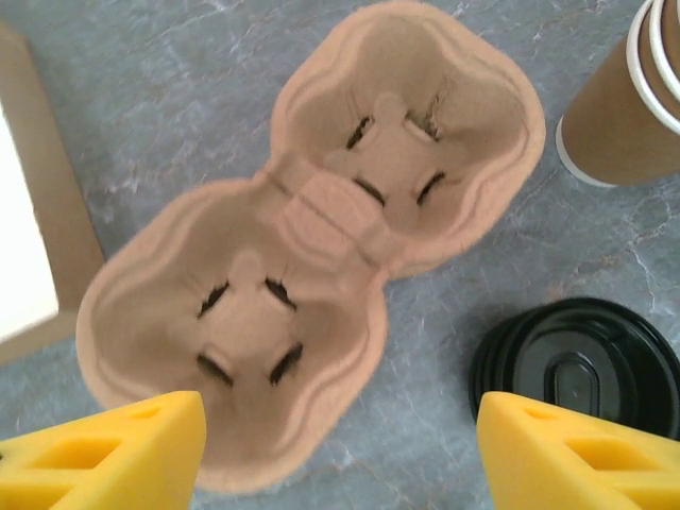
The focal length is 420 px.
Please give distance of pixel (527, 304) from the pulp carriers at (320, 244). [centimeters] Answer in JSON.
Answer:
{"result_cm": 15.6}
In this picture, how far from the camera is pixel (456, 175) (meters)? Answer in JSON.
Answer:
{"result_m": 0.201}
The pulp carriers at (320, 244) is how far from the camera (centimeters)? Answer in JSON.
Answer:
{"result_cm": 16.6}
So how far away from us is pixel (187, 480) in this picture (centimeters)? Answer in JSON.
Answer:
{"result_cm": 8.5}
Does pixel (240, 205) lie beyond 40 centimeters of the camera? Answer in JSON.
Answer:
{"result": false}
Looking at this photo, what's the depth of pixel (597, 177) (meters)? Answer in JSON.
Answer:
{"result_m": 0.249}
